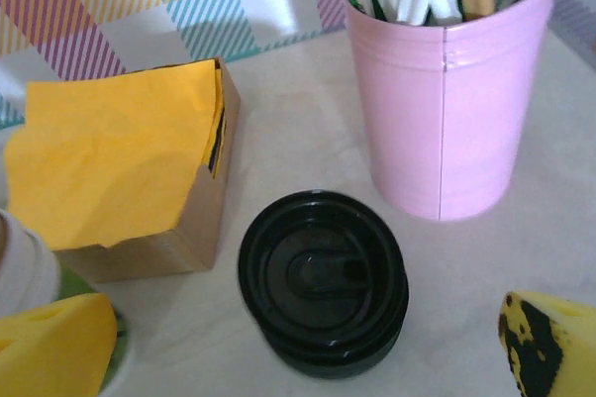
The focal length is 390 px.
If one arm comes in from the left edge of the photo and another from the right, which arm is nearer to the napkin box at (126, 175), right or left?
a) left
b) right
Answer: a
Taking horizontal pixel position as a number rising toward the right, does the black lid score lower than the pink cup?
a) no
b) yes
Answer: b
Suppose the pink cup was the goal and the gripper had been traveling to the right as the camera sees it. Has it stopped short or overshot?
a) overshot
b) stopped short
Answer: b
